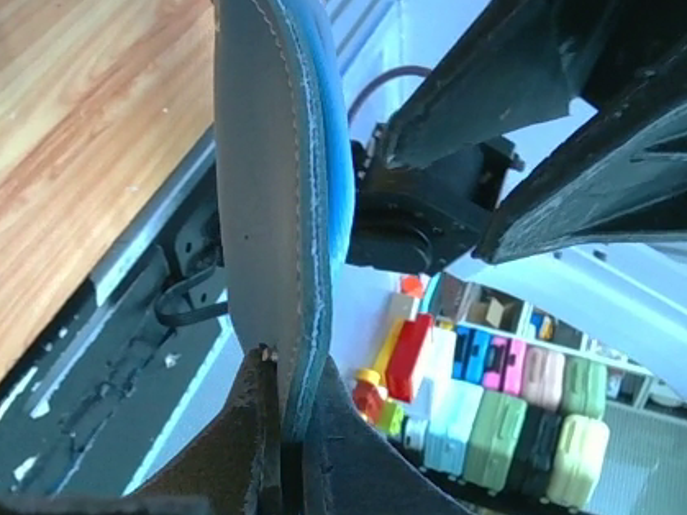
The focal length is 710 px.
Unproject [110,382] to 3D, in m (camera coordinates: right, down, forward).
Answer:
(-0.118, 0.063, 0.349)

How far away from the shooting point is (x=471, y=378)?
4.23m

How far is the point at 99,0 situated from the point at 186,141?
0.318ft

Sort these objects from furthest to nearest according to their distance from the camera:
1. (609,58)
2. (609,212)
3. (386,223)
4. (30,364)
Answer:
1. (386,223)
2. (30,364)
3. (609,58)
4. (609,212)

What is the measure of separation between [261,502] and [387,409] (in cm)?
75.1

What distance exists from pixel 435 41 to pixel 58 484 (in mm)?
544

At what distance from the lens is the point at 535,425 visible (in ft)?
13.66

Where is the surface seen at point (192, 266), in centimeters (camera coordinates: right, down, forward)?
(-8.4, 0.5, 38.8)

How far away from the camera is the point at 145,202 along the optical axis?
34.8cm

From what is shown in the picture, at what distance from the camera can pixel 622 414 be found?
178.16 inches

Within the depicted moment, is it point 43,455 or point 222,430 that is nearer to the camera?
point 222,430

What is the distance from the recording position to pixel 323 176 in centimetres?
10.3

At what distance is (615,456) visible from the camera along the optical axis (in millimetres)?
4485

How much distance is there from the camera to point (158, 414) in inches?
15.48

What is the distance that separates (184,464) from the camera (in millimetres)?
84

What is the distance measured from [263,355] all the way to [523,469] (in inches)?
168.08

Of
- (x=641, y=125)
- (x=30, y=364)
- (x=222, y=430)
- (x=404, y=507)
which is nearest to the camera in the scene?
(x=404, y=507)

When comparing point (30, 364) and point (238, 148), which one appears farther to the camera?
point (30, 364)

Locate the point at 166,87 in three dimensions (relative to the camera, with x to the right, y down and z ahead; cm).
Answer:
(-8.7, -8.3, 34.5)

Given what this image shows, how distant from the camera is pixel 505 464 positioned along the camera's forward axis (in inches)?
161.90

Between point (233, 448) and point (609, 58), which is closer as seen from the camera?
point (233, 448)

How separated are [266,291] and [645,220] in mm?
102

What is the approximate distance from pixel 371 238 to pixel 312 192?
0.29 metres
